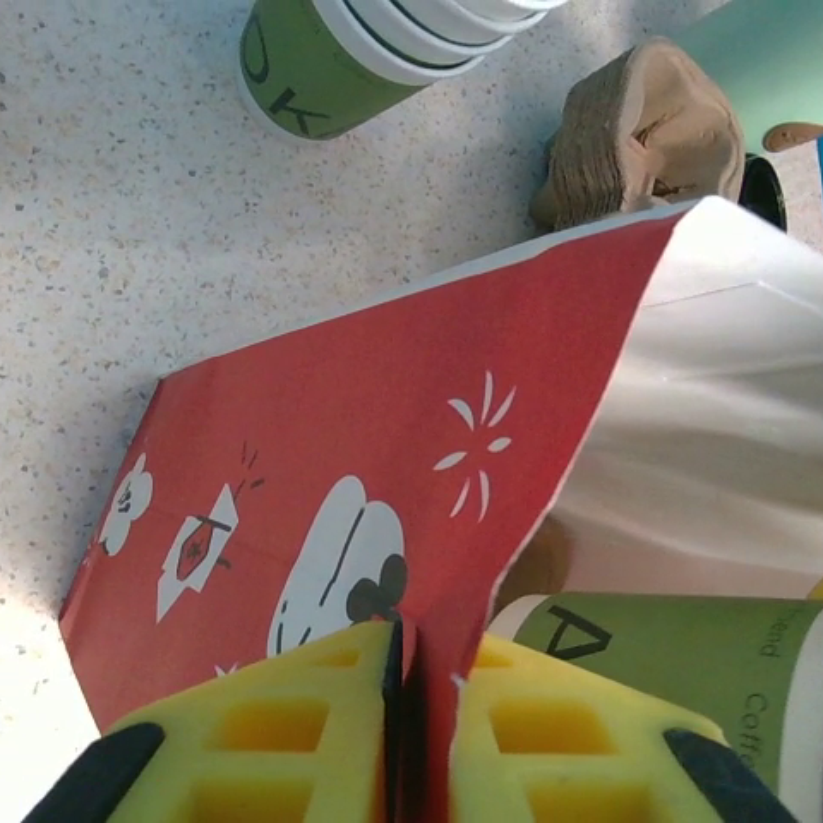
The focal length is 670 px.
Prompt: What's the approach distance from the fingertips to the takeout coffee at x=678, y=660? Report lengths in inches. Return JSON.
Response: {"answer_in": 1.7}

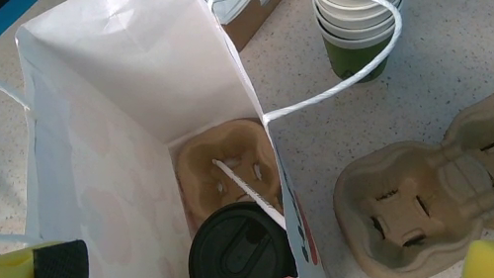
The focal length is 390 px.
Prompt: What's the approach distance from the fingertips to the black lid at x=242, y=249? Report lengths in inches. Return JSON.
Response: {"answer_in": 5.8}

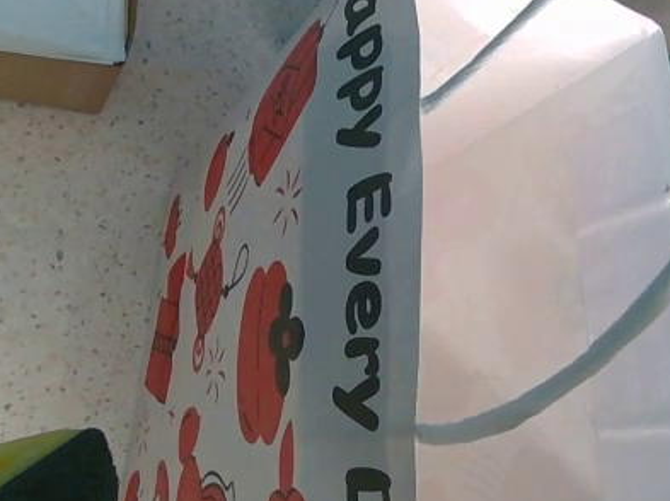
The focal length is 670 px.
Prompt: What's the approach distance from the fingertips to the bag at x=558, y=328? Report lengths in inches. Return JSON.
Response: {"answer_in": 6.0}

